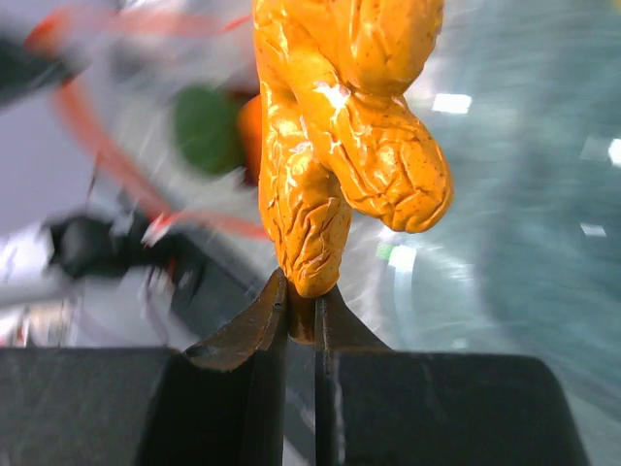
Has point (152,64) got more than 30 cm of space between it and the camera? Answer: Yes
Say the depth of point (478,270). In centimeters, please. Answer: The camera is 28.6 cm from point (478,270).
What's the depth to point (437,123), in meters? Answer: Roughly 0.303 m from the viewpoint.
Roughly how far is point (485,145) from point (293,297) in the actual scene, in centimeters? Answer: Best guess: 22.6 cm.
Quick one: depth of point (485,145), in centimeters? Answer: It's about 28.0 cm away.
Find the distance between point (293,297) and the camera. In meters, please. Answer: 0.116 m from the camera.
